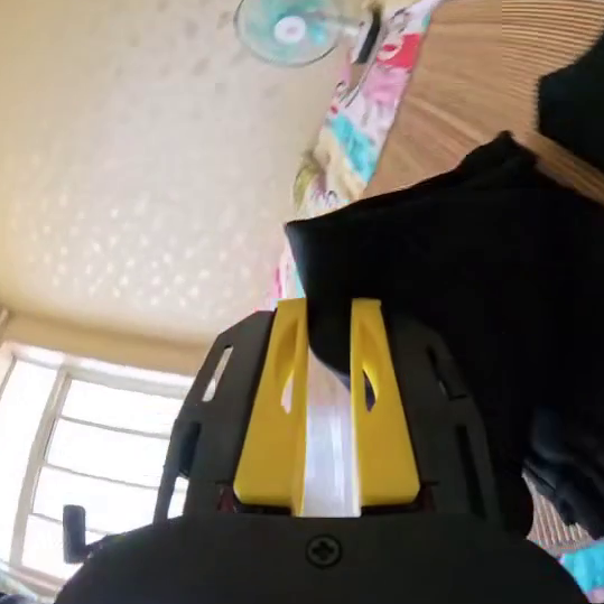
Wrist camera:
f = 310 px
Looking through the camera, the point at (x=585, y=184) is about 0.21 metres away.
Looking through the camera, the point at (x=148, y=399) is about 2.73 metres away.
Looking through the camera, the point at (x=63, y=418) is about 2.35 metres away.
